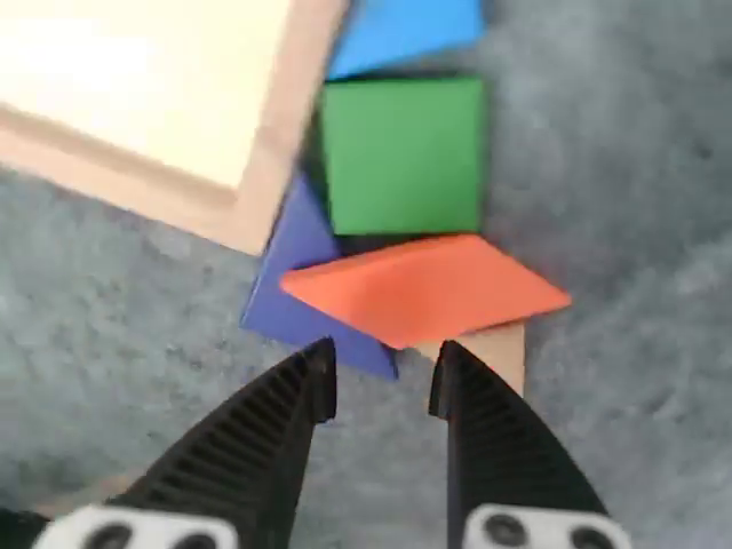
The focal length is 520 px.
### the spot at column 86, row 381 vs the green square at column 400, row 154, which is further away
Looks like the spot at column 86, row 381.

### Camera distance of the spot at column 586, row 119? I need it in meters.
Maybe 0.117 m.

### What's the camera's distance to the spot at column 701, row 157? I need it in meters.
Roughly 0.119 m.

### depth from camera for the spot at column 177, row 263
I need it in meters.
The depth is 0.141 m.

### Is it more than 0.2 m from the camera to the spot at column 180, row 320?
no

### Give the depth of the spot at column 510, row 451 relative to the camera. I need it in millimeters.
I'd say 90 mm.

